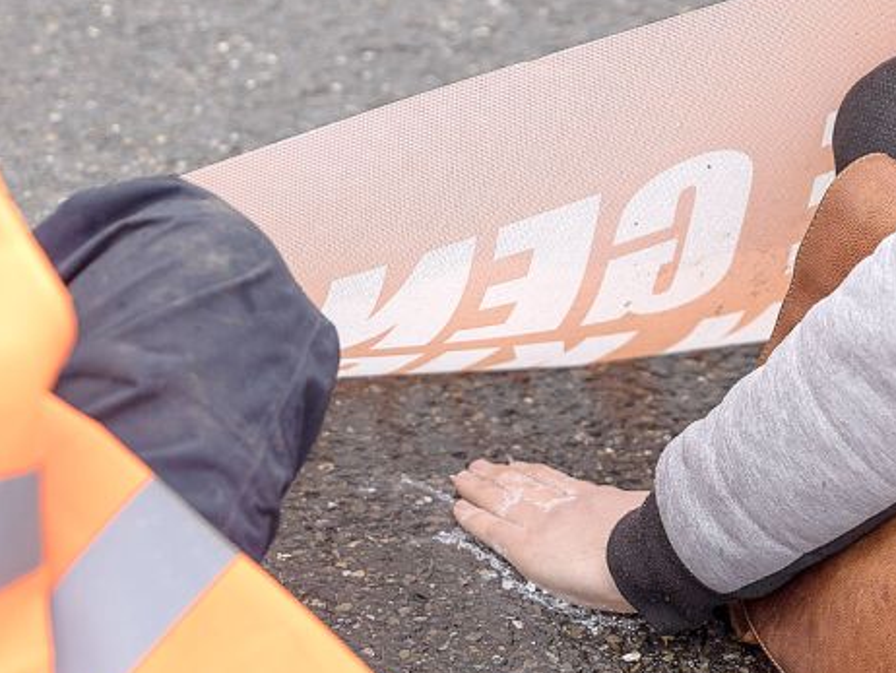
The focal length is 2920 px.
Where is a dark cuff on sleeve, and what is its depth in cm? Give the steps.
Location: (658, 575)
Edges: (621, 520), (693, 627)
Apparent size = √((693 − 621)² + (627 − 520)²) = 129 px
Physical size ≈ 6.6 cm
Distance = focal length × physical size / apparent size = 2920 × 6.6 / 129 = 149.4 cm
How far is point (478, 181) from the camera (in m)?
1.638
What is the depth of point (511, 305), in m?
1.698
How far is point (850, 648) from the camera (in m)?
1.422
